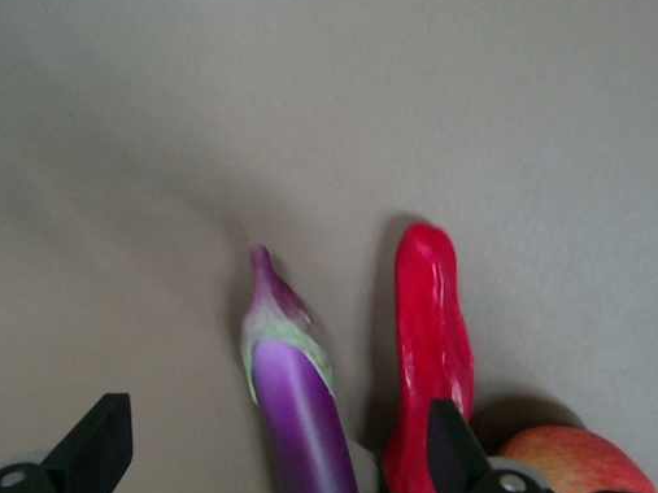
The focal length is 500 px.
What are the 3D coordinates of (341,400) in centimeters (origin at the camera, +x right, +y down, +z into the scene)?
(0.6, 7.8, 25.9)

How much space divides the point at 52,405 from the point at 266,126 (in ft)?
0.585

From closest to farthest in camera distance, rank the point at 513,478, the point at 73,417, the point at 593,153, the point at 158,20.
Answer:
the point at 513,478, the point at 158,20, the point at 593,153, the point at 73,417

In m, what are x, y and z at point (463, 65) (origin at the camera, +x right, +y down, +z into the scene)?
(0.059, -0.080, 0.222)

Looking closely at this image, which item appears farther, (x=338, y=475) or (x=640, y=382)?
(x=640, y=382)

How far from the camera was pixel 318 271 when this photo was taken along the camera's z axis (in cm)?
24.2

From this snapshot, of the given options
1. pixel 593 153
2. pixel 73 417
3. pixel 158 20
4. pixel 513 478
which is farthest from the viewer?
pixel 73 417

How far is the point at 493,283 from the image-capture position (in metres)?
0.247

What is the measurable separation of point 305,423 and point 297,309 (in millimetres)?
50

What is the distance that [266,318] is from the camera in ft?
0.703

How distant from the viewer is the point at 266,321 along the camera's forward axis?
21.4 centimetres

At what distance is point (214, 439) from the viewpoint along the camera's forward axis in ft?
0.854

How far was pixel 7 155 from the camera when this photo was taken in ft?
0.730

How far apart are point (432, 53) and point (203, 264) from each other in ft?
0.466

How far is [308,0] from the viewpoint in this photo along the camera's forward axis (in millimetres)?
213

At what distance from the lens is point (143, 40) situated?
214 millimetres

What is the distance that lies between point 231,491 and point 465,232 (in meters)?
0.182

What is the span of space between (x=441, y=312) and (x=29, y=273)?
19.5cm

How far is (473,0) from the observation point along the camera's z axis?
0.708 ft

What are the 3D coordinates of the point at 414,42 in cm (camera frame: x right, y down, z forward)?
(3.7, -8.9, 21.9)

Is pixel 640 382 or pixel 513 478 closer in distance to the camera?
pixel 513 478

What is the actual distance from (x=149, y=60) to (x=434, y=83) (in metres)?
0.126

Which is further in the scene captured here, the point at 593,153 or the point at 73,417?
the point at 73,417
